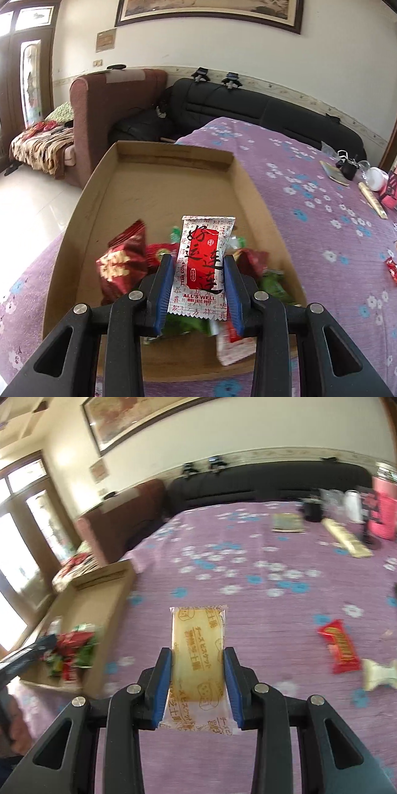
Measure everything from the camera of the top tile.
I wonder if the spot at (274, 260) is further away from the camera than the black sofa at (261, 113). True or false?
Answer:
false
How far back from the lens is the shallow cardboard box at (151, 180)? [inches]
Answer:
10.6 inches
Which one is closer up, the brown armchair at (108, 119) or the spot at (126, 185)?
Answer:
the spot at (126, 185)
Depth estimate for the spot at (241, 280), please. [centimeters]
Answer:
8.9 centimeters
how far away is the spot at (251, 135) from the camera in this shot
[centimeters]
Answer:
55.1 centimeters
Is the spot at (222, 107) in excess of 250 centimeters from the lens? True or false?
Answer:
false
